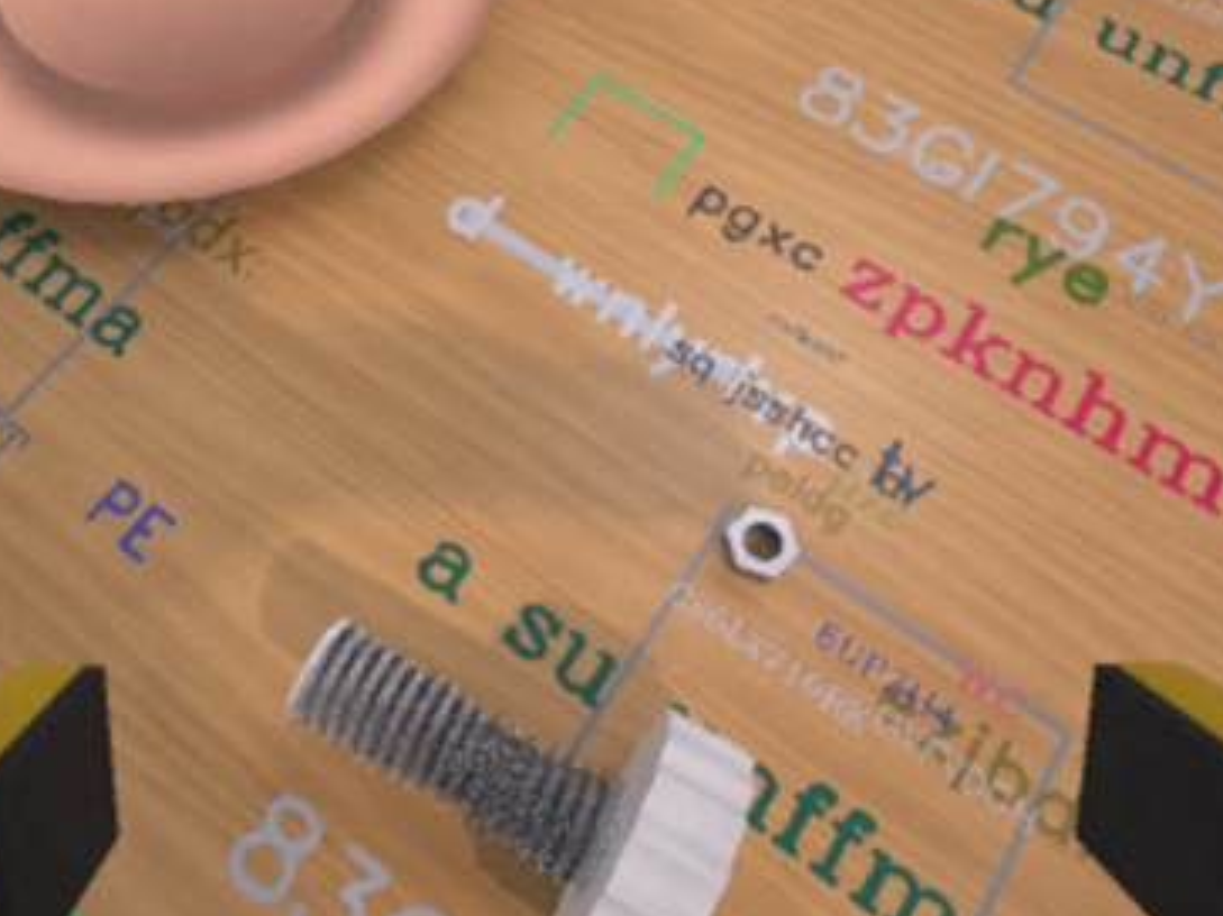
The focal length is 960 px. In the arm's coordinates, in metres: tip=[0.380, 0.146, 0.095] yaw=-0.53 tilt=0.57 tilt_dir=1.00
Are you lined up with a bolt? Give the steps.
Bolt: at (557, 813)
Going straight down, the gripper lands at: (555, 764)
Error right in the image: about 0.000 m
Error up in the image: about -0.007 m
Image right, in the arm's axes = (cos(yaw), sin(yaw)) = (cos(-0.53), sin(-0.53)) = (0.863, -0.506)
Image up, in the arm's axes = (-sin(yaw), cos(yaw)) = (0.506, 0.863)
Move = error right * image right + error up * image up = 0.000 * (0.863, -0.506) + (-0.007) * (0.506, 0.863) = (-0.004, -0.006) m
Goal = tip + move = (0.380, 0.146) + (-0.004, -0.006) = (0.376, 0.140) m
Length of the move = sqrt((-0.004)^2 + (-0.006)^2) = 0.007 m
Lined up (within 0.02 m)? 0.007 < 0.02, so yes
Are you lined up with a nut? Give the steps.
Nut: at (773, 533)
Going straight down, the gripper lands at: (555, 764)
Error right in the image: about 0.048 m
Error up in the image: about 0.045 m
Image right, in the arm's axes = (cos(yaw), sin(yaw)) = (cos(-0.53), sin(-0.53)) = (0.863, -0.506)
Image up, in the arm's axes = (-sin(yaw), cos(yaw)) = (0.506, 0.863)
Move = error right * image right + error up * image up = 0.048 * (0.863, -0.506) + 0.045 * (0.506, 0.863) = (0.064, 0.015) m
Goal = tip + move = (0.380, 0.146) + (0.064, 0.015) = (0.444, 0.161) m
Length of the move = sqrt(0.064^2 + 0.015^2) = 0.066 m
Lined up (within 0.02 m)? 0.066 >= 0.02, so no
